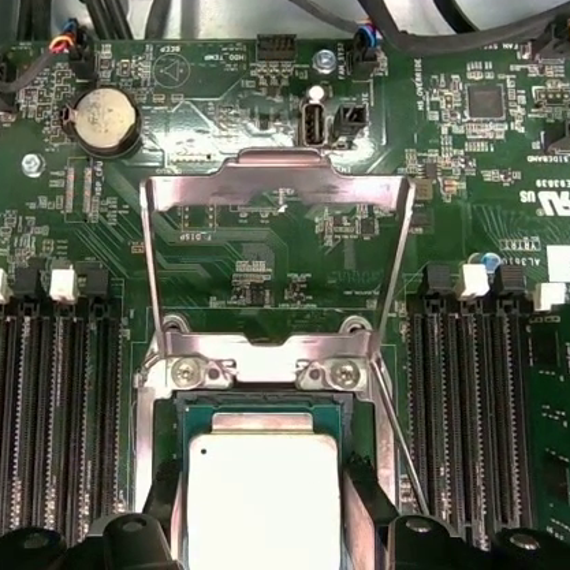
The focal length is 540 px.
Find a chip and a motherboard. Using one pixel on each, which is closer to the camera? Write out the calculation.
Chip: at (484, 97), depth ≈ 17.4 cm
Motherboard: at (517, 310), depth ≈ 15.3 cm
Comparison: 15.3 < 17.4
Answer: motherboard
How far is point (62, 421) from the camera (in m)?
0.160
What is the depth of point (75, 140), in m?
0.174
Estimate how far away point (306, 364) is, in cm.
15.6
